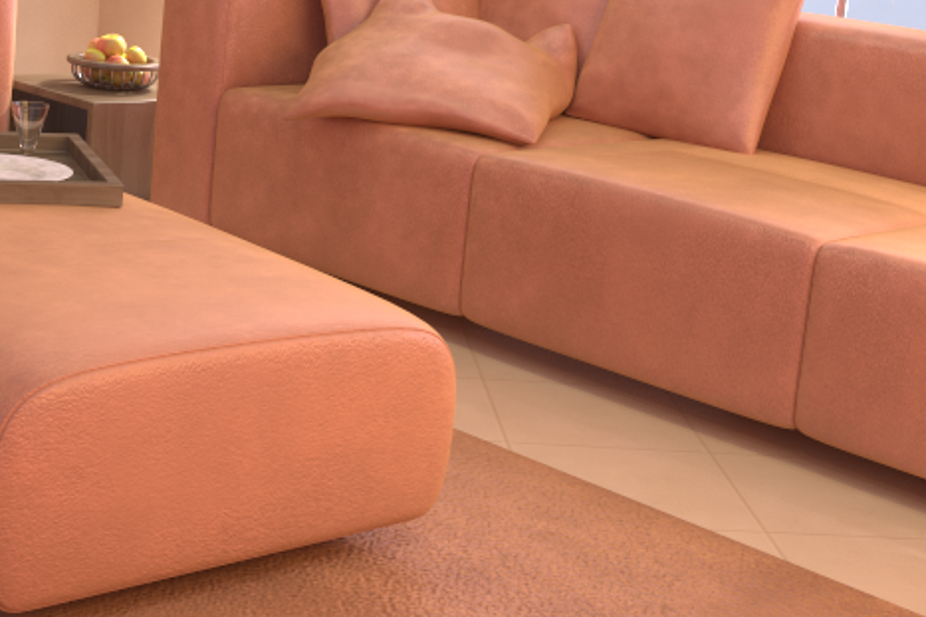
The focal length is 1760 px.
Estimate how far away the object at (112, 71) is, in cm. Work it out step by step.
Edge pixels: (65, 58), (159, 70)
True span ≈ 23.4 cm
Span in the image = √((159 - 65)² + (70 - 58)²) = 95 px
Depth = focal length × true span / span in the image = 1760 × 23.4 / 95 = 433.5 cm
